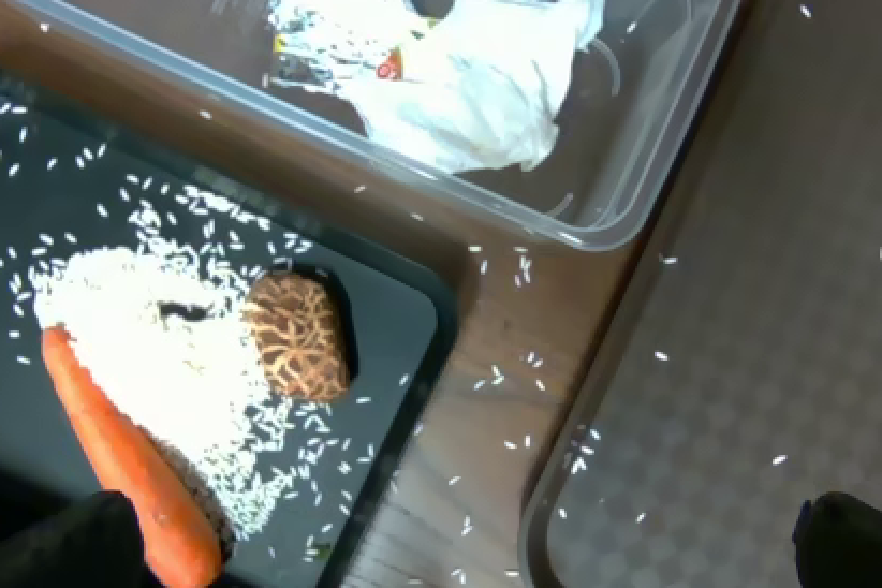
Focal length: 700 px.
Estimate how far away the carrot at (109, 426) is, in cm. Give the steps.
True size ≈ 14.1 cm
Opposite edges: (53, 329), (203, 587)
Size in the image = sqrt((203 - 53)^2 + (587 - 329)^2) = 298 px
Distance from the camera = focal length * true size / size in the image = 700 * 14.1 / 298 = 33.1 cm
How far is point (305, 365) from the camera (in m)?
0.314
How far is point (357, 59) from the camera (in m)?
0.324
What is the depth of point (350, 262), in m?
0.339
